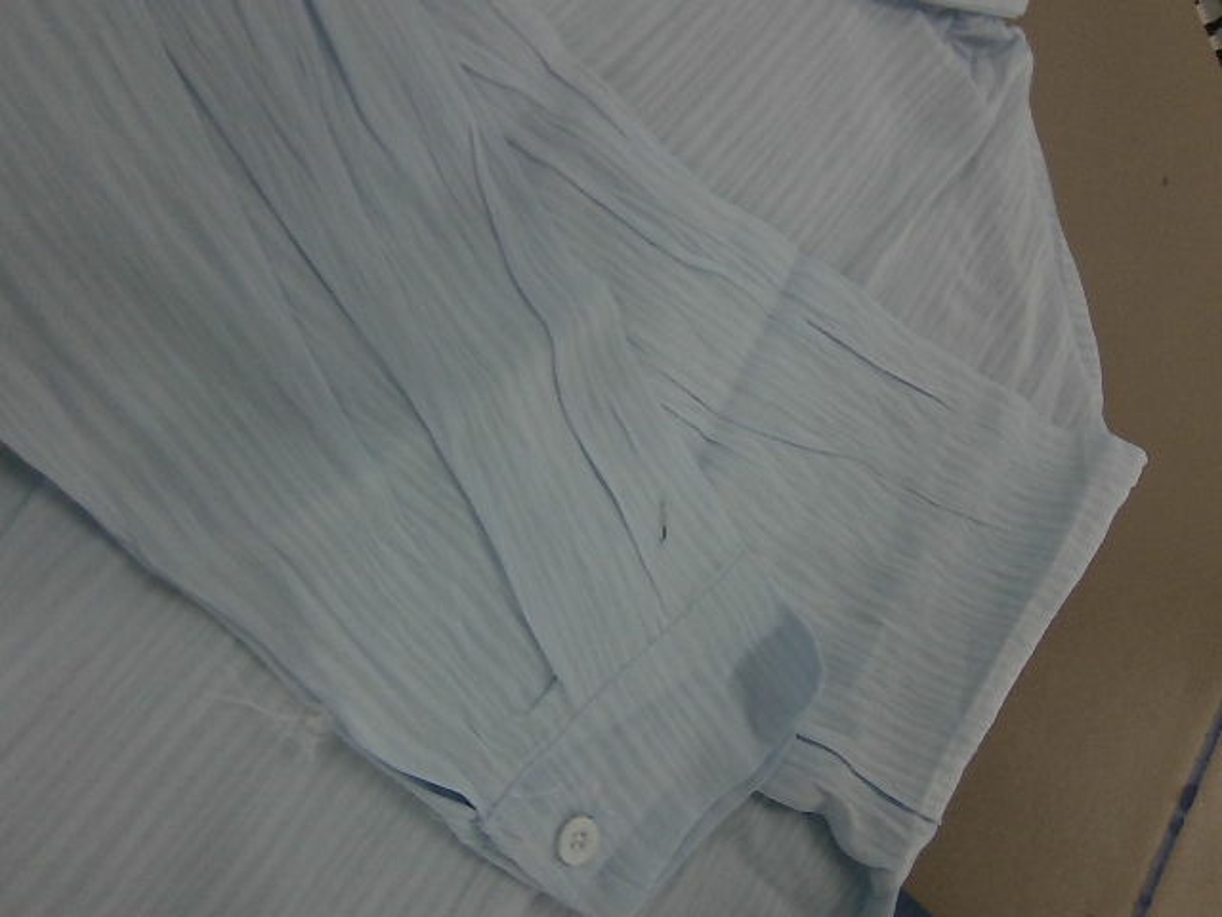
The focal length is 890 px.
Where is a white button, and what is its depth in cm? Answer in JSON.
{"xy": [579, 835], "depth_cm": 24.2}
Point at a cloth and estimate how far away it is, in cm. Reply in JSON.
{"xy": [757, 333], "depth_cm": 27.2}
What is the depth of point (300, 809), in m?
0.204
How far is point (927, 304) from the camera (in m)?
0.311
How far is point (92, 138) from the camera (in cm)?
17.9
